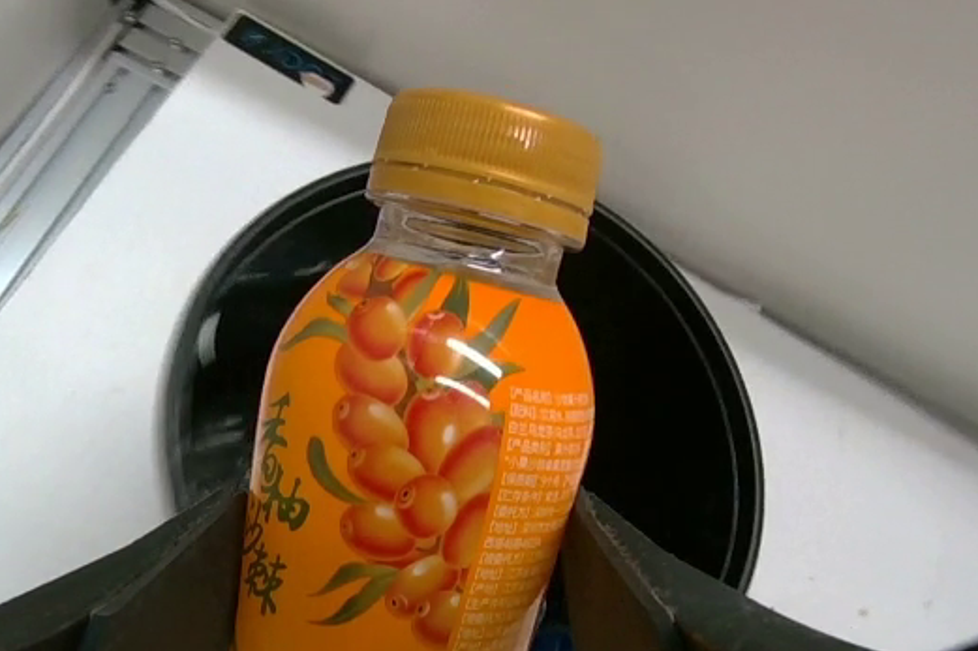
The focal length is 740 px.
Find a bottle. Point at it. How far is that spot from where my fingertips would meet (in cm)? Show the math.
Where the fingertips would meet: pixel (404, 508), depth ≈ 14.9 cm
Bottle: pixel (427, 419), depth ≈ 11.3 cm
Forward = object depth - fingertip depth = 11.3 - 14.9 = -3.6 cm
Right of the fingertips ≈ 0.5 cm
Down from the fingertips ≈ -1.8 cm
Straight-line distance = sqrt(forward^2 + right^2 + down^2) = sqrt((-3.6)^2 + 0.5^2 + (-1.8)^2) = 4.1 cm
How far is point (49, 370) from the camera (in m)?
0.50
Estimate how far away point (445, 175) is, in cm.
11.7
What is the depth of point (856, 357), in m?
0.70
